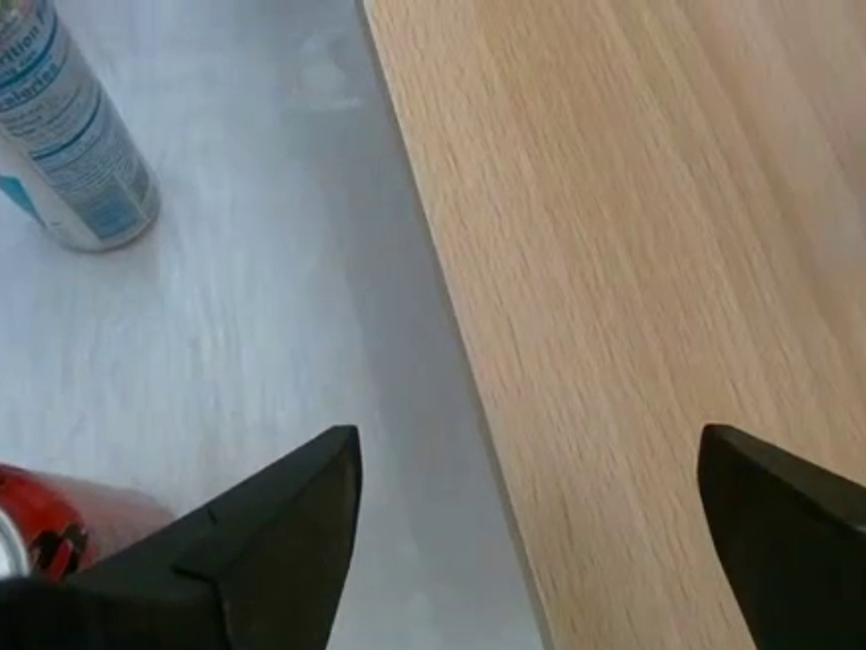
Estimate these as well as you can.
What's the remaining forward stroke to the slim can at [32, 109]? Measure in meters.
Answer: The fingertips would draw even with the slim can at [32, 109] after a forward move of 0.12 m.
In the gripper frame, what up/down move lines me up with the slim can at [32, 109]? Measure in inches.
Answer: The gripper's vertical error to the slim can at [32, 109], expressed in its own frame, is 2 in up.
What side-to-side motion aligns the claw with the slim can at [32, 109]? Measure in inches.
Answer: The left-right offset of the slim can at [32, 109] with respect to the end effector is 6 in left.
